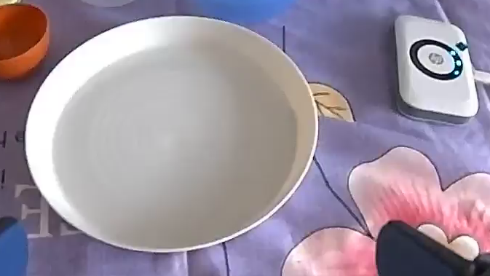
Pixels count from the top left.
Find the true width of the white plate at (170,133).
About 0.187 m
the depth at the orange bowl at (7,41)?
About 0.399 m
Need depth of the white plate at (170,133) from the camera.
About 0.353 m
